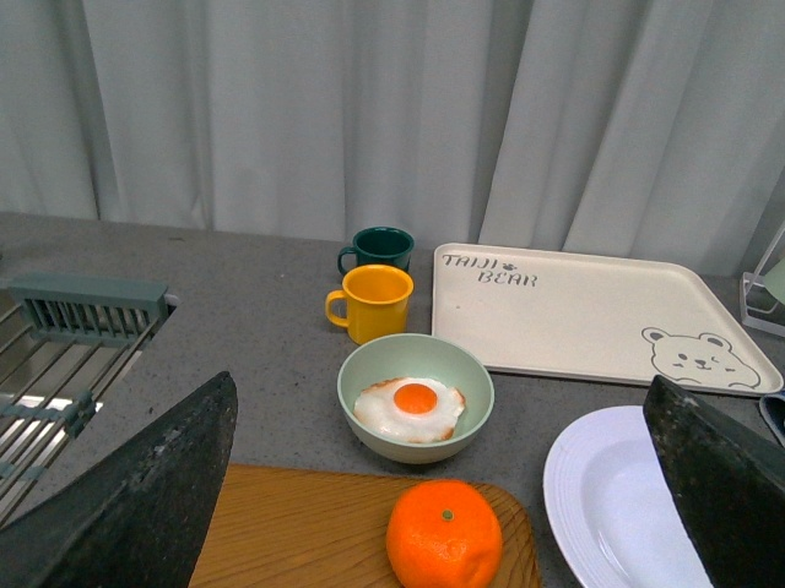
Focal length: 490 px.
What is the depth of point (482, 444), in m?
0.443
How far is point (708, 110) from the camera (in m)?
0.607
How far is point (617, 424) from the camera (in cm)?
43.1
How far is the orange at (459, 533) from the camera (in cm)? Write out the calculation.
True span ≈ 7.3 cm
Edges: (386, 533), (502, 533)
Span in pixels = 502 - 386 = 116 px
Distance = focal length × true span / span in pixels = 490 × 7.3 / 116 = 30.8 cm
